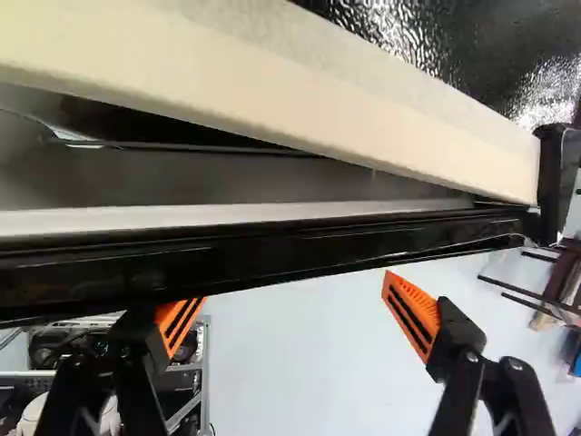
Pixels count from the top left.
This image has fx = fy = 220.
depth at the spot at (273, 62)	9.7 cm
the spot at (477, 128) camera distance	13.6 cm
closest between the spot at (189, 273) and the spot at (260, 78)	The spot at (260, 78)
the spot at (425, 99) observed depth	12.0 cm
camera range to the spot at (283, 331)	103.5 cm
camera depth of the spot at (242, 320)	95.0 cm
